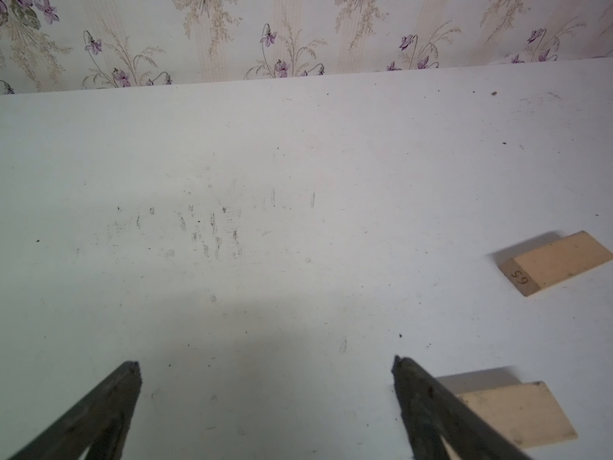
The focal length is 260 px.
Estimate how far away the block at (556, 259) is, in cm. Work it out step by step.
True span ≈ 2.7 cm
Edges: (549, 243), (564, 279)
Span in the image = sqrt((564 - 549)^2 + (279 - 243)^2) = 39 px
Depth = focal length * true span / span in the image = 260 * 2.7 / 39 = 18.0 cm
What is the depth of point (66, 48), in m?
0.338
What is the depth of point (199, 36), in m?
0.353
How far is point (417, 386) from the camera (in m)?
0.082
